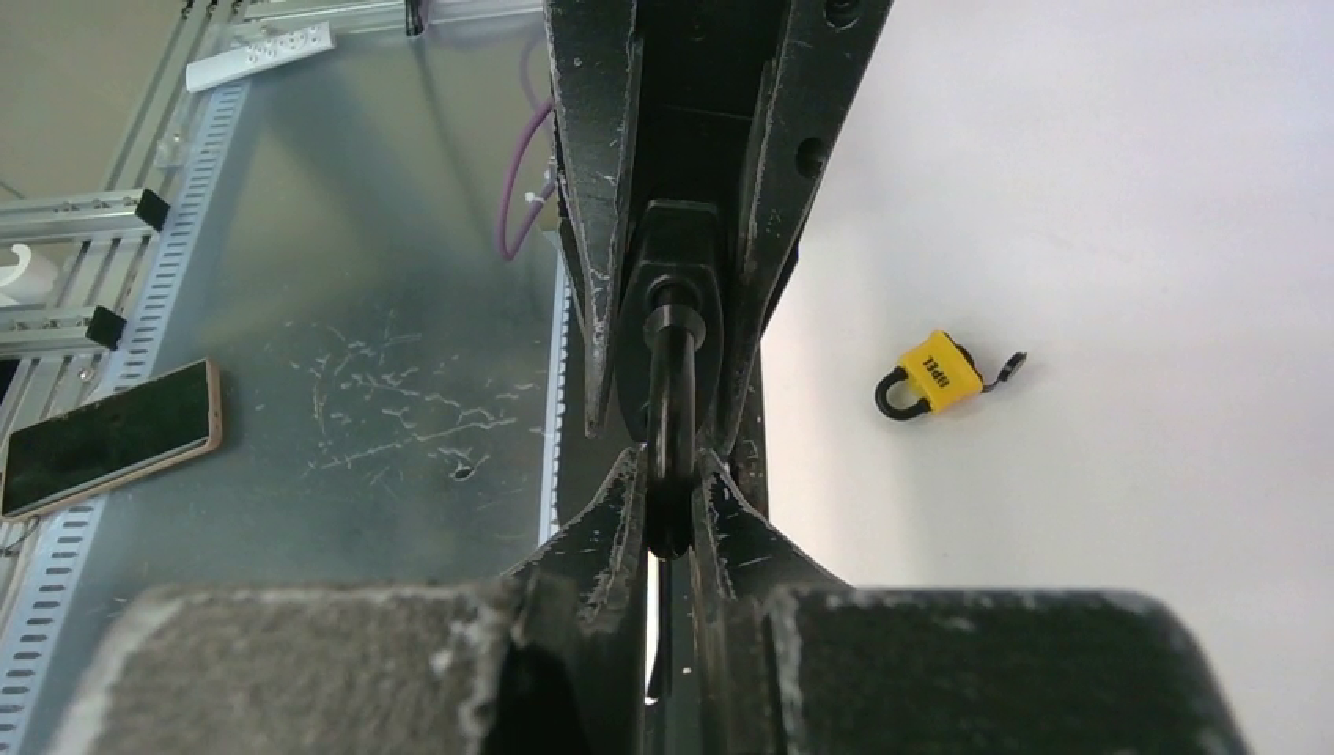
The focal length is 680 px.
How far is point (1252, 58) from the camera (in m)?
0.55
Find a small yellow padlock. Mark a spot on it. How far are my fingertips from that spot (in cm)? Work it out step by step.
Where the fingertips would meet: pixel (669, 460), depth ≈ 14.9 cm
Small yellow padlock: pixel (938, 368), depth ≈ 44.3 cm
Forward = object depth - fingertip depth = 44.3 - 14.9 = 29.4 cm
Right of the fingertips ≈ 17.5 cm
Down from the fingertips ≈ -2.4 cm
Distance = √(forward² + right² + down²) = √(29.4² + 17.5² + (-2.4)²) = 34.3 cm
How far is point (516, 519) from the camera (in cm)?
45.6
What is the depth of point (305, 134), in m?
0.63
